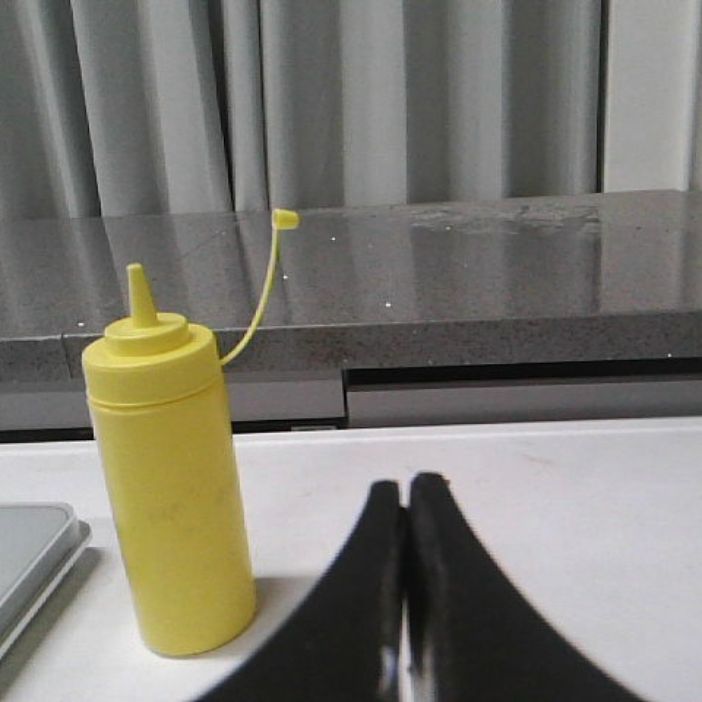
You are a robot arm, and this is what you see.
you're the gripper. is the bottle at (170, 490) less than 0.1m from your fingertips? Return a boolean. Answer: False
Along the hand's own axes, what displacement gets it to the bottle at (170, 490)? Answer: Left 0.117m, down 0.121m, forward 0.199m
